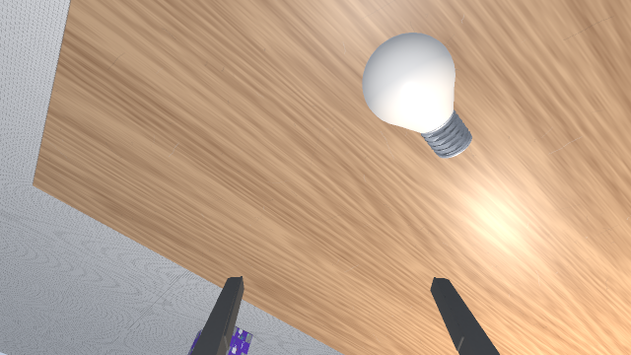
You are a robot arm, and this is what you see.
proximity winner the bulb at (416, 91) vs pixel (278, 133)	The bulb at (416, 91).
estimated 3D distance, the bulb at (416, 91) to pixel (292, 76)	98 millimeters.
distance camera to pixel (215, 198)	303 millimeters.
distance from camera to pixel (284, 240)	326 millimeters.
